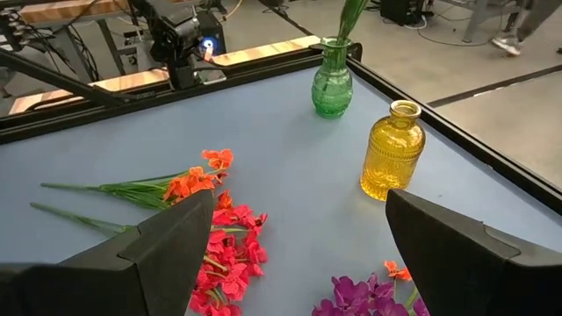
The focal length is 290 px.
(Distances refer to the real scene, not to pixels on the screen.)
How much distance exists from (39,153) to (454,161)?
0.681 metres

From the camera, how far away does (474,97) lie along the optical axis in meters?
2.064

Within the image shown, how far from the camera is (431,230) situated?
0.081 metres

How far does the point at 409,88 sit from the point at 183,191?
2.262m

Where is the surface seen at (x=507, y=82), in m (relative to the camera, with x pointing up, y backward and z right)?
(0.564, -2.197, 1.784)

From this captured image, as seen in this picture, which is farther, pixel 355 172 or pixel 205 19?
pixel 205 19

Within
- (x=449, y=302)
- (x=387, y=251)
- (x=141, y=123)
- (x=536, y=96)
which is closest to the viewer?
(x=449, y=302)

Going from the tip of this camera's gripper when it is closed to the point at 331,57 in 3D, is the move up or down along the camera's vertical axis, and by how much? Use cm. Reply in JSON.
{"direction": "up", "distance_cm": 17.6}

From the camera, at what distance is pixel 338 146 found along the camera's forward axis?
1.530ft

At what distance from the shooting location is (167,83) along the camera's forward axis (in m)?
0.616

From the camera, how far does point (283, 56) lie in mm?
694

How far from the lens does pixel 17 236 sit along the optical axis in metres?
0.362

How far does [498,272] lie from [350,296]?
0.713 ft

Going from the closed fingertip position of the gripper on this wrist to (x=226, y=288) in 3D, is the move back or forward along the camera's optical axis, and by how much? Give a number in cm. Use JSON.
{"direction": "forward", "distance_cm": 14.8}

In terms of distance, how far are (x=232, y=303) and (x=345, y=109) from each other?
1.196 feet

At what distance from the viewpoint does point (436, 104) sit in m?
2.022

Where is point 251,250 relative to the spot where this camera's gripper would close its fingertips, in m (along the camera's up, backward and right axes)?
(-0.086, -0.205, -0.041)

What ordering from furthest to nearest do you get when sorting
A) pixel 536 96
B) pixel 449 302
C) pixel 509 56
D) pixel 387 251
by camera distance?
pixel 509 56, pixel 536 96, pixel 387 251, pixel 449 302

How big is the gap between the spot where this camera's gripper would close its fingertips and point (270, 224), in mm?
261

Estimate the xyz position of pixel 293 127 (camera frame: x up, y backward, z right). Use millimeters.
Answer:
(49, -509, 26)

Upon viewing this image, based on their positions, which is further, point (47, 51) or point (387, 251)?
point (47, 51)

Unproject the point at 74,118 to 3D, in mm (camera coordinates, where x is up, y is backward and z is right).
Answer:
(71, -535, -388)

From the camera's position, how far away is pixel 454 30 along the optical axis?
9.975 feet

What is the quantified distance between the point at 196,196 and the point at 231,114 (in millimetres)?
465

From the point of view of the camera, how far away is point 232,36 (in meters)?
3.095

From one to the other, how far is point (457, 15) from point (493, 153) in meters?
3.541

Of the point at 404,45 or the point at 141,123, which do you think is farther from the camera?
the point at 404,45
